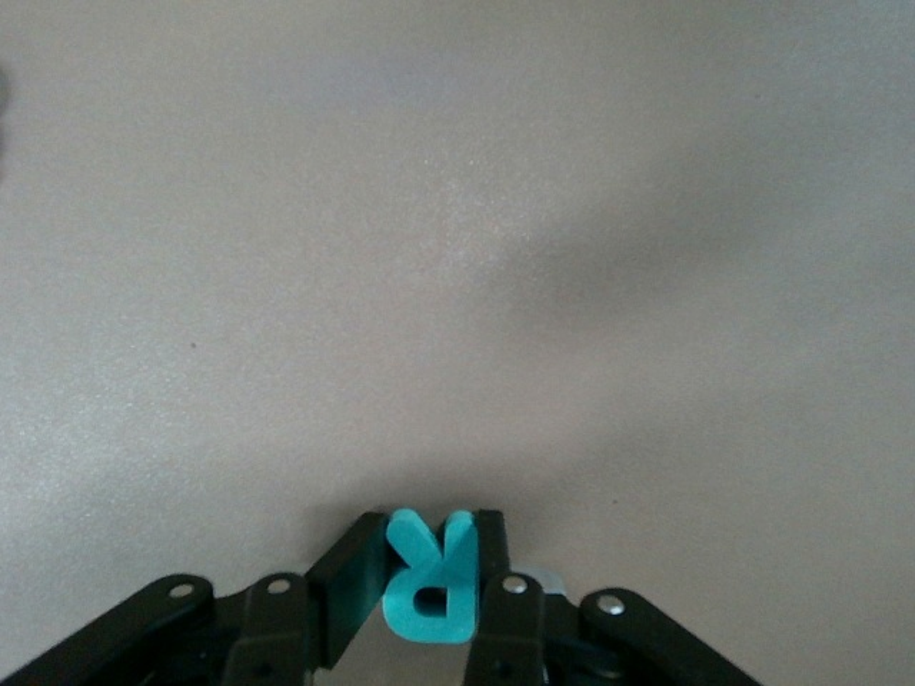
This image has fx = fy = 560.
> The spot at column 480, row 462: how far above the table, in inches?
0.0 inches
